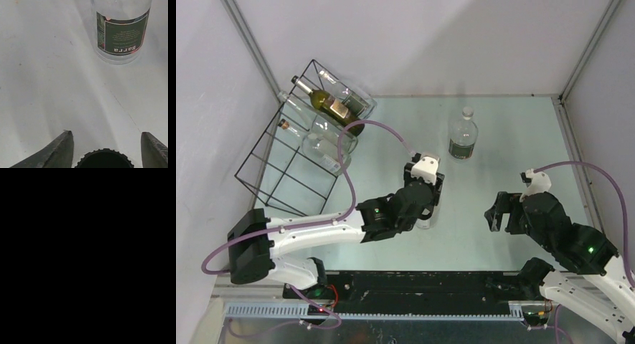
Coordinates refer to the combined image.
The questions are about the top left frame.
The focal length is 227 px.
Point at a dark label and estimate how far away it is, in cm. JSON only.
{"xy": [121, 23], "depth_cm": 32.6}
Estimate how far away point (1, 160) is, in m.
0.35
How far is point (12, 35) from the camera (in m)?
0.45
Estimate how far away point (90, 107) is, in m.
0.39
